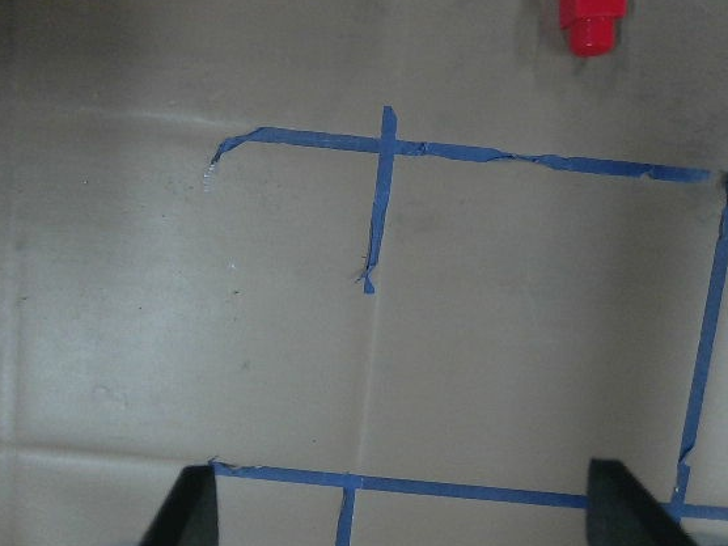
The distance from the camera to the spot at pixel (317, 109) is 40.3 cm.
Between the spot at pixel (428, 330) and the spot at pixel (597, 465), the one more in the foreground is the spot at pixel (597, 465).
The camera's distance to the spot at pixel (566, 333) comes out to 43.0 cm.
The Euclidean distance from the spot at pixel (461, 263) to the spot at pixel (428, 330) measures 5.2 cm.
